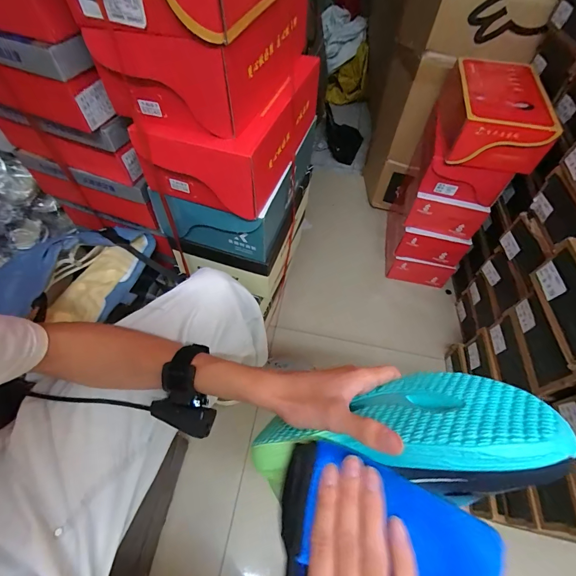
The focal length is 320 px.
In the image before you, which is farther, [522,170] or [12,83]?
[522,170]

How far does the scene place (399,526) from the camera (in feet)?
0.812

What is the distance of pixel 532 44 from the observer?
0.825 m

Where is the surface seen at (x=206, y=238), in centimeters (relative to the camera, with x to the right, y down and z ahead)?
(-15.2, -9.4, 58.5)

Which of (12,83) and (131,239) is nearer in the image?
(12,83)

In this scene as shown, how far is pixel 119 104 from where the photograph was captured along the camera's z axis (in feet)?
1.379

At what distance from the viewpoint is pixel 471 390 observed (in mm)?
297

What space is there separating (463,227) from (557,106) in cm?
31.8

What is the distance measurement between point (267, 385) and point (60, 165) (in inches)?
23.00

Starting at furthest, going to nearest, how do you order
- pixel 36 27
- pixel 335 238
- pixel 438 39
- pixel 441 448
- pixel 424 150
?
pixel 335 238 > pixel 424 150 > pixel 438 39 > pixel 36 27 > pixel 441 448

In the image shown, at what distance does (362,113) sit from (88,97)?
1.582 metres

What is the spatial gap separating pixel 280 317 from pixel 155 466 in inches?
25.67

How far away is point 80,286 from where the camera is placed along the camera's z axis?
1.941ft

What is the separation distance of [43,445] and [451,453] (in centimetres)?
41.5

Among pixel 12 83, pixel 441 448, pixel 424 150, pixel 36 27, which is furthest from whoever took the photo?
pixel 424 150

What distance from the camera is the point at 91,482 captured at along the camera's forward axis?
0.370m

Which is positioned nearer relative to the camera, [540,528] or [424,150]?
[540,528]

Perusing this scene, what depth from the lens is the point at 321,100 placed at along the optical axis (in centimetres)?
145.9

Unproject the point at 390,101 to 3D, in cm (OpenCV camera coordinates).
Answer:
(35.5, -66.1, 113.0)

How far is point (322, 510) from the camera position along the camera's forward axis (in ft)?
0.861

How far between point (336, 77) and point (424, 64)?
0.795 m

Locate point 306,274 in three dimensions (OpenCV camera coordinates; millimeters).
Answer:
(57, -50, 1086)

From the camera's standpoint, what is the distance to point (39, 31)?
1.170ft
